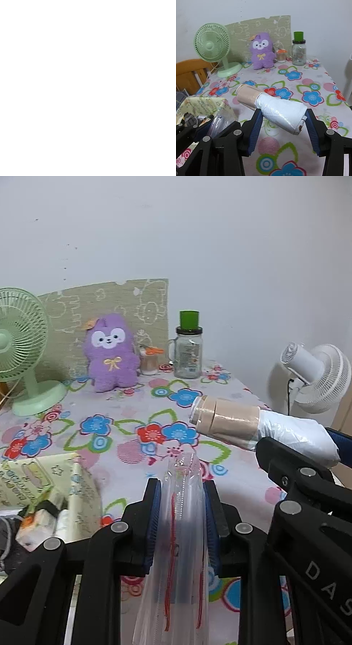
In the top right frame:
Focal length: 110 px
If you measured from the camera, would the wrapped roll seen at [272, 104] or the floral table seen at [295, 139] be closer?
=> the wrapped roll
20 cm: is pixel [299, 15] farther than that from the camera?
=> yes
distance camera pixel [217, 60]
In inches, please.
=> 21.6 in
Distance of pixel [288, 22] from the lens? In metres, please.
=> 0.563 m
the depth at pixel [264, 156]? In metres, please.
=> 0.235 m
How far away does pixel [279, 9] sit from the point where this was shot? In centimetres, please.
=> 51.8 cm
